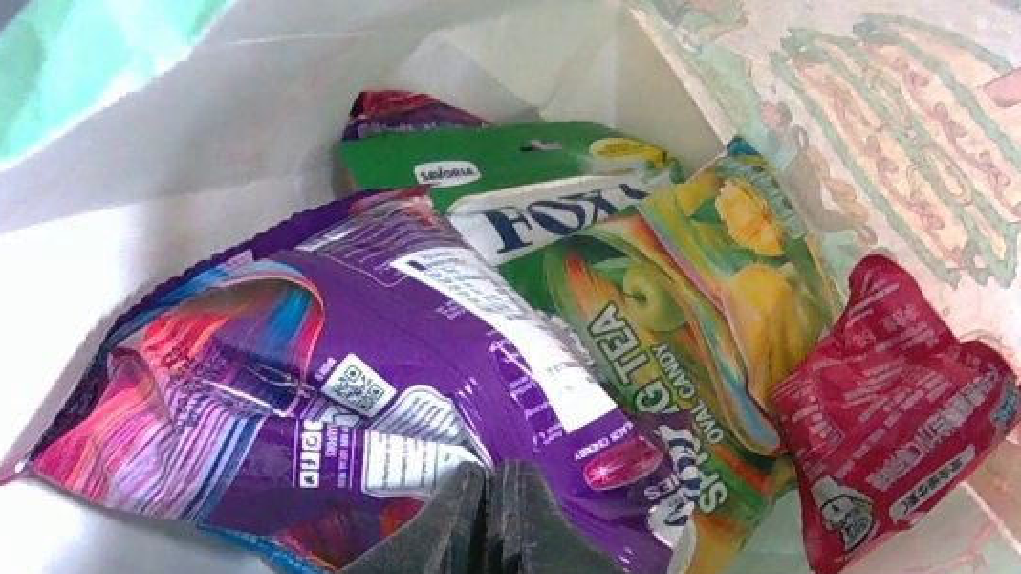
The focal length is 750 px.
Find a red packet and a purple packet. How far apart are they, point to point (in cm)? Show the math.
Red packet: at (886, 412), depth: about 21.9 cm
Purple packet: at (360, 402), depth: about 13.0 cm
Difference across the image: about 13.3 cm
Depth difference = 21.9 - 13.0 = 8.9 cm
Total distance = sqrt(difference across the image^2 + depth difference^2) = sqrt(13.3^2 + 8.9^2) = 16.0 cm
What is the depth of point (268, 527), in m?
0.14
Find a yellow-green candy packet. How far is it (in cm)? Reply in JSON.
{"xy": [723, 307], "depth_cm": 23.8}
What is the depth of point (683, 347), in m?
0.23
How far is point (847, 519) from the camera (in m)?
0.22
